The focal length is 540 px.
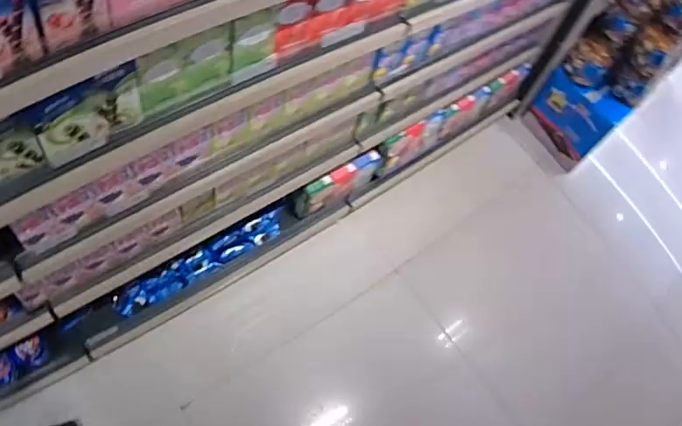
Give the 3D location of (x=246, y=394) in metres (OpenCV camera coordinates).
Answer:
(-0.250, 0.495, 1.390)

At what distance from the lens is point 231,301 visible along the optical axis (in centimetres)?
144.0

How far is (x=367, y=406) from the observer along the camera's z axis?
1462mm

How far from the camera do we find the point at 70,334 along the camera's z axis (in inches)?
46.79

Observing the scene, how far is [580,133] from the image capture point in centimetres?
180.5

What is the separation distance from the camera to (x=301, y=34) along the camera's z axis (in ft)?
2.940

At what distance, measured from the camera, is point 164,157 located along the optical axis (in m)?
0.925

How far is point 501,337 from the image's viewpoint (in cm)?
151.7

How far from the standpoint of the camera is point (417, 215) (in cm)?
161.3

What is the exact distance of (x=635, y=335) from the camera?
1676 millimetres
